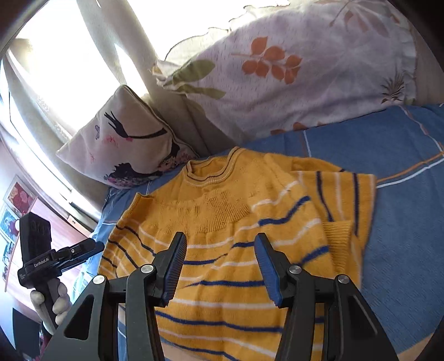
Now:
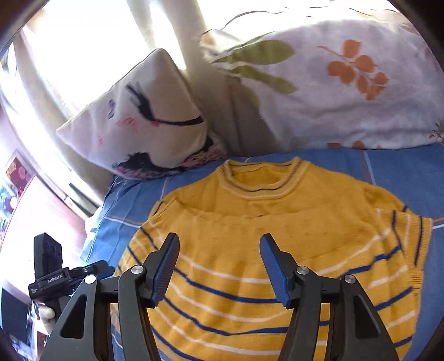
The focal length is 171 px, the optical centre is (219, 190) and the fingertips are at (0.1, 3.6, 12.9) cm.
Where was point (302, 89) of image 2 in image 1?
[228, 92]
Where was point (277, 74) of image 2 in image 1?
[207, 85]
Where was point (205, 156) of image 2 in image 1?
[175, 160]
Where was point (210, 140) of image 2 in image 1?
[177, 146]
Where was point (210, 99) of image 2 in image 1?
[173, 113]
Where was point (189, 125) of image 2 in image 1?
[155, 137]
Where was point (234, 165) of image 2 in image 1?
[194, 164]
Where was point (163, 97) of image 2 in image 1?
[130, 119]
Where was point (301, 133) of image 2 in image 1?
[244, 127]
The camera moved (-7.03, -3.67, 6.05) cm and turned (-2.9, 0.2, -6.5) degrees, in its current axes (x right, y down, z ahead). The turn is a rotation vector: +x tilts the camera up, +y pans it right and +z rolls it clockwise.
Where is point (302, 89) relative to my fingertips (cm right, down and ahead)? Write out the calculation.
In image 1: (228, 92)
Lens distortion: too large to triangulate
Depth by eye ≈ 16.7 cm
Right of the camera ≈ 10.3 cm
Down from the camera ≈ -12.6 cm
Offset = (right, down, depth) - fingertips = (10.3, -12.6, 16.7) - (0.1, 3.6, 12.9) = (10.2, -16.2, 3.8) cm
Would closing now pinch that exact spot? no
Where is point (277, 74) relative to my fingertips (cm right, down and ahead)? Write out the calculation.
In image 1: (207, 85)
Lens distortion: too large to triangulate
Depth by eye ≈ 16.3 cm
Right of the camera ≈ 7.1 cm
Down from the camera ≈ -14.2 cm
Offset = (right, down, depth) - fingertips = (7.1, -14.2, 16.3) - (0.1, 3.6, 12.9) = (7.0, -17.8, 3.4) cm
Would closing now pinch that exact spot? no
